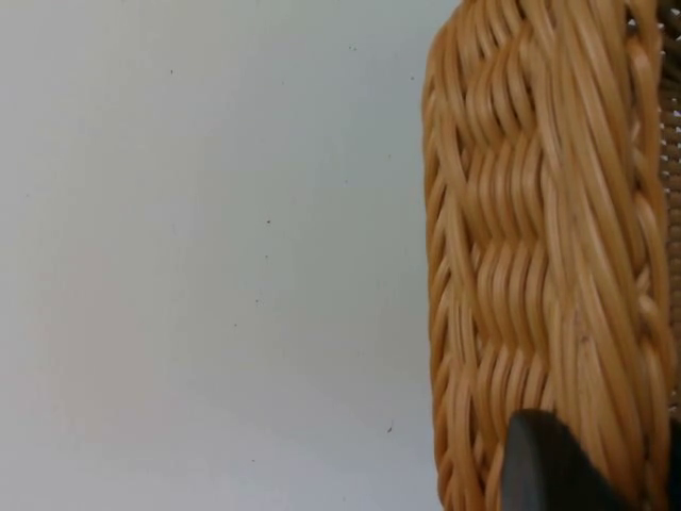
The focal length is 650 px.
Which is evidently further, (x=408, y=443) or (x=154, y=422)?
(x=408, y=443)

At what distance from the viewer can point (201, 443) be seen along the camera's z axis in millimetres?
255

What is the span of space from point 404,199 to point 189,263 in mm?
106

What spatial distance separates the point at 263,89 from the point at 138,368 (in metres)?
0.126

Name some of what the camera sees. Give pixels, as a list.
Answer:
- basket (543, 235)

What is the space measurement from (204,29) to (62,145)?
0.248ft

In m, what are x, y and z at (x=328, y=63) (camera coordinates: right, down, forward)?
(-0.007, -0.092, 0.294)

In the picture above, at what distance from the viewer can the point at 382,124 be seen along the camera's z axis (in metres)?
0.305

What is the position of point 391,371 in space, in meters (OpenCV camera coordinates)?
(0.021, 0.047, 0.297)

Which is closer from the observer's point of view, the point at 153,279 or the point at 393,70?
the point at 153,279

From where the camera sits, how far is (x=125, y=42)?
0.255 meters

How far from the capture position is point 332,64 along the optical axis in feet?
0.968

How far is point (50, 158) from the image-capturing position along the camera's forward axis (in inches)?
9.41

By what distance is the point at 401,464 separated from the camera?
11.63 inches

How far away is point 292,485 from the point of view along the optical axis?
0.888ft

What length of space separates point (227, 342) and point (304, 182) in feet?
0.251

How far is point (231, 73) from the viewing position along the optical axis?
10.75 inches
